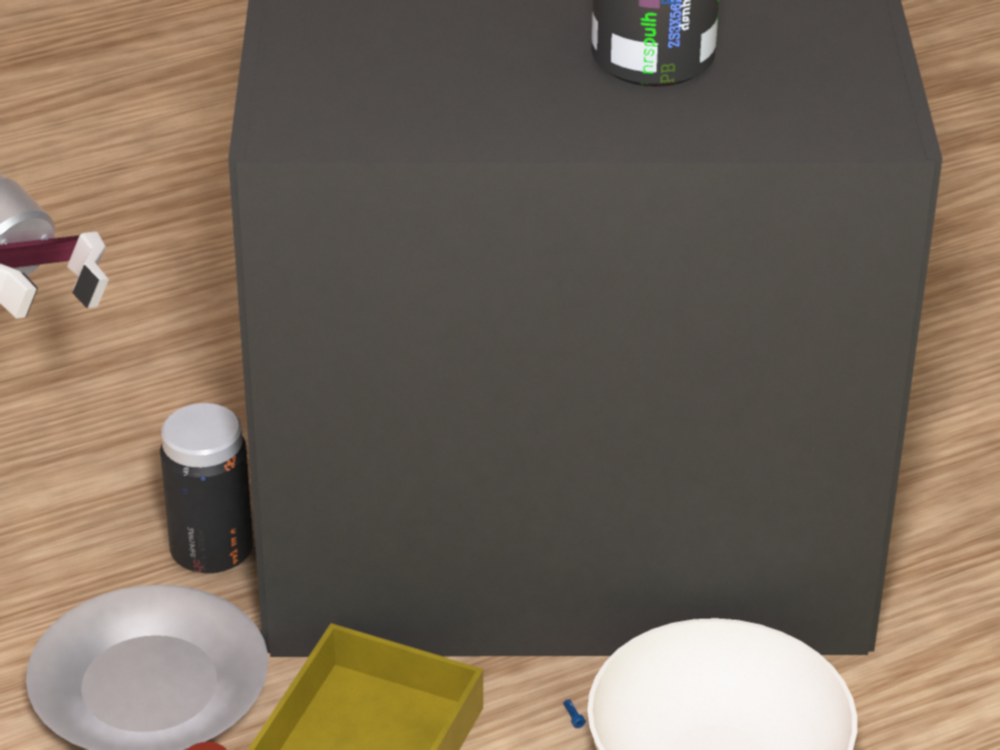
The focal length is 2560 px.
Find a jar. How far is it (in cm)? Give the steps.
Location: (206, 488)
Edge pixels: (200, 403), (212, 573)
Size in the image = sqrt((212 - 200)**2 + (573 - 403)**2) = 170 px
Actual size ~ 12.4 cm
Distance = focal length * actual size / size in the image = 2560 * 12.4 / 170 = 186.7 cm
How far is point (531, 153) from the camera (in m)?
1.517
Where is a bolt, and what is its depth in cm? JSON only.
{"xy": [574, 715], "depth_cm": 171.2}
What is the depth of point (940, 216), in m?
2.181
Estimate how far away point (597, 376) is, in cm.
161.1
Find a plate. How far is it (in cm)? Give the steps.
Location: (146, 669)
Edge pixels: (27, 667), (267, 667)
Size in the image = 267 - 27 = 240 px
Actual size ~ 16.1 cm
Distance = focal length * actual size / size in the image = 2560 * 16.1 / 240 = 171.7 cm
